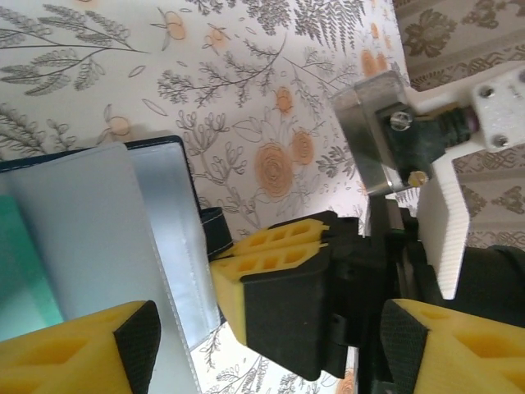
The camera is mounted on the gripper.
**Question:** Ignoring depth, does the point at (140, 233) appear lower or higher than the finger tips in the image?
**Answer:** higher

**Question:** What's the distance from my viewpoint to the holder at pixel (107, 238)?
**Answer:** 0.115 meters

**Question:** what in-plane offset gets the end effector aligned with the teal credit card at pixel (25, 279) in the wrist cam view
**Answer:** left 0.083 meters, up 0.001 meters

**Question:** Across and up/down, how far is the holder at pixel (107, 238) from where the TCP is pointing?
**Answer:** left 0.059 meters, up 0.008 meters

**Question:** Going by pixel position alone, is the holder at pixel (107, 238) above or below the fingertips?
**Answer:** above

